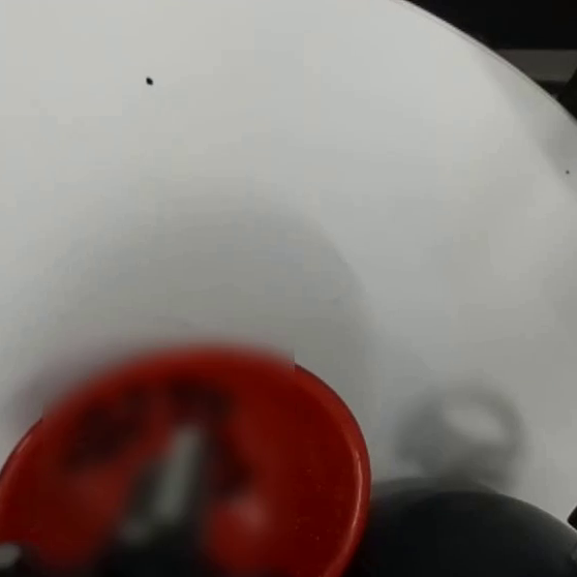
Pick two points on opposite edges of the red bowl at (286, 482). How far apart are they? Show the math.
Physical span ≈ 15.4 cm
Edges: (18, 443), (369, 482)
Span in the image = √((369 − 18)² + (482 − 443)²) = 353 px
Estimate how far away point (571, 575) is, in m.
0.364
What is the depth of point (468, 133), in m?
0.341
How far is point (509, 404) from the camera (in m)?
0.414
